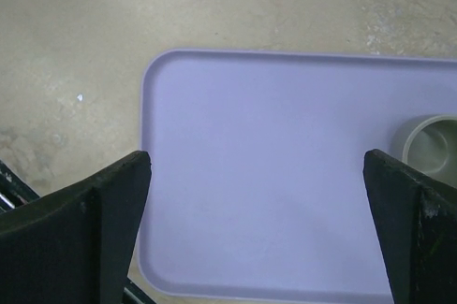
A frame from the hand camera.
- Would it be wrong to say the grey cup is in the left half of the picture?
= yes
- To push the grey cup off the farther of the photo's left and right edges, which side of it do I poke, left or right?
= right
